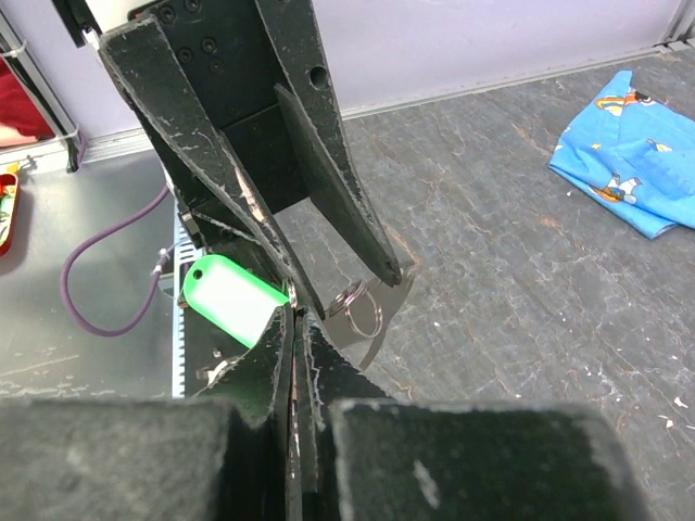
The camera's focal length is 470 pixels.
Depth-wise, the surface at (525, 278) exceeds the surface at (340, 183) by 0.38 m.
The surface at (317, 194) sits 0.21 m from the camera.
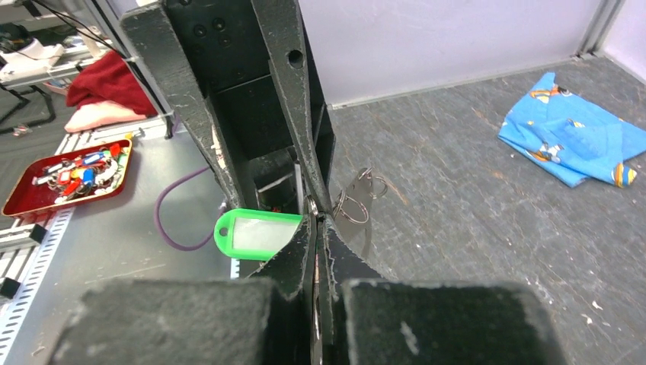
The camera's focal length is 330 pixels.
Depth-wise, the surface at (571, 331) exceeds the surface at (244, 244) by 0.25 m.
The surface at (474, 94) sits 0.71 m from the camera.
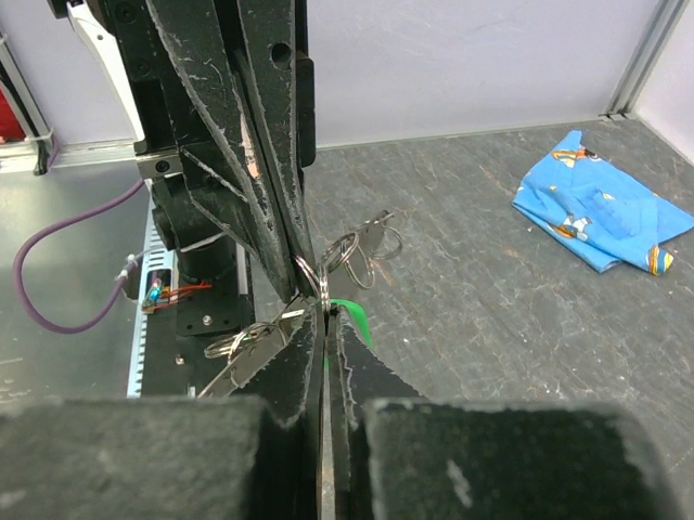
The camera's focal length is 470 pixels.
The surface at (156, 390) sits 0.46 m from the camera.
